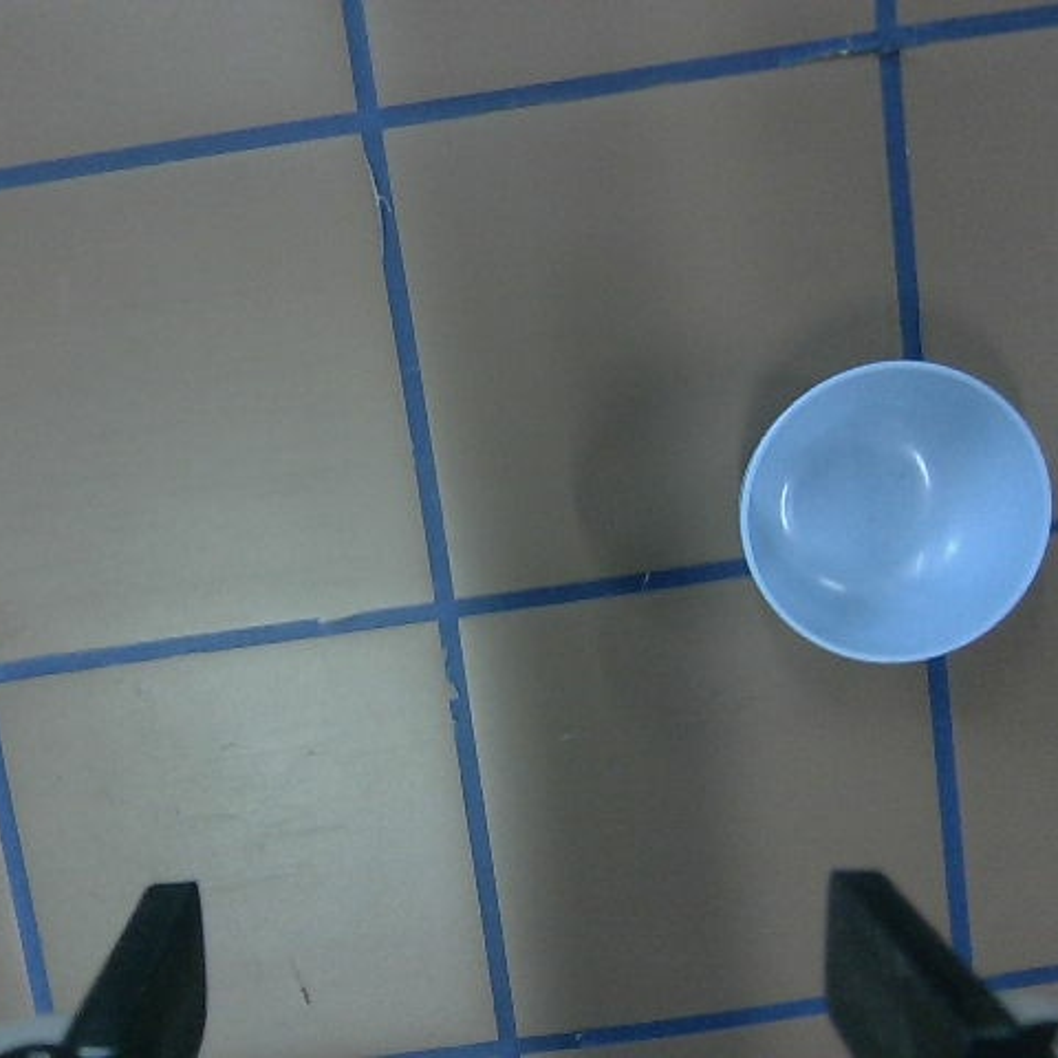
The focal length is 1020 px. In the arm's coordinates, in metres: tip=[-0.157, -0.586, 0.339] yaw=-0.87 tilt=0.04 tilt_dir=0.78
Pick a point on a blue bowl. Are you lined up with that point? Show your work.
Blue bowl: at (895, 490)
Going straight down, the gripper lands at: (462, 598)
Offset right in the picture ≈ 0.209 m
Offset up in the picture ≈ 0.050 m
Picture right, in the arm's axes = (cos(yaw), sin(yaw)) = (cos(-0.87), sin(-0.87)) = (0.645, -0.764)
Picture up, in the arm's axes = (-sin(yaw), cos(yaw)) = (0.764, 0.645)
Move = offset right × picture right + offset up × picture up = 0.209 × (0.645, -0.764) + 0.050 × (0.764, 0.645) = (0.173, -0.127) m
New position = tip + move = (-0.157, -0.586) + (0.173, -0.127) = (0.016, -0.713) m
Distance to move = √(0.173² + (-0.127)²) = 0.215 m
Lined up (within 0.02 m)? 0.215 ≥ 0.02, so no
